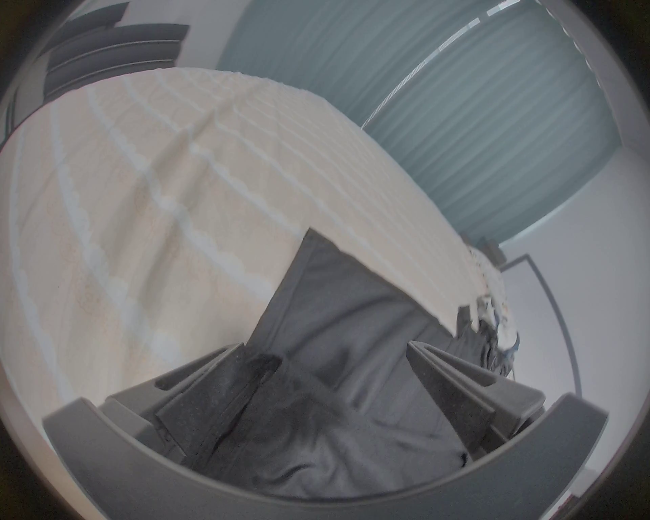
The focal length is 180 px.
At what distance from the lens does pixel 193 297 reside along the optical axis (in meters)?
0.105

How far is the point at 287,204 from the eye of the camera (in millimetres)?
204

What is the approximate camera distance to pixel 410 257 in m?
0.346

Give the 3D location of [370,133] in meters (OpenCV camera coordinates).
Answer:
(0.362, -0.993, 1.171)

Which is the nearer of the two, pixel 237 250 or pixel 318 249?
pixel 237 250

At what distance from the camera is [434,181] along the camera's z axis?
123.9 cm

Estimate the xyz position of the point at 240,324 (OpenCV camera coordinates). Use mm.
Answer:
(-61, 46, 116)

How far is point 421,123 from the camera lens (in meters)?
0.989

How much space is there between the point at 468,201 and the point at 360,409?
177.4 centimetres

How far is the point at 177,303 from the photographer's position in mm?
96

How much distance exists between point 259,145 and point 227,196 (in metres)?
0.131

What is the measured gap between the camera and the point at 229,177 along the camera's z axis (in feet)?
0.559

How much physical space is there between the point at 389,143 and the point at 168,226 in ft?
5.015

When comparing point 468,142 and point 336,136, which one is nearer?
point 336,136

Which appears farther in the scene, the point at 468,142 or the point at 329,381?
the point at 468,142

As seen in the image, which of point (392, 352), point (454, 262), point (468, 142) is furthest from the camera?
point (468, 142)

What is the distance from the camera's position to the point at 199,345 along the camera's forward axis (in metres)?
0.093

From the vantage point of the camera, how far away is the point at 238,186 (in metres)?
0.173

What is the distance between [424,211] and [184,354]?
822 millimetres

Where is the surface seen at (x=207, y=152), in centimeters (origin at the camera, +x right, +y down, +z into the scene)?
(-14.0, -13.0, 16.6)

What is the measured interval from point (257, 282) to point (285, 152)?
0.757 ft

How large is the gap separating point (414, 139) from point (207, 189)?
150.5 centimetres

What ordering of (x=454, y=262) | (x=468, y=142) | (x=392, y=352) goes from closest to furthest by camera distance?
(x=392, y=352) → (x=454, y=262) → (x=468, y=142)
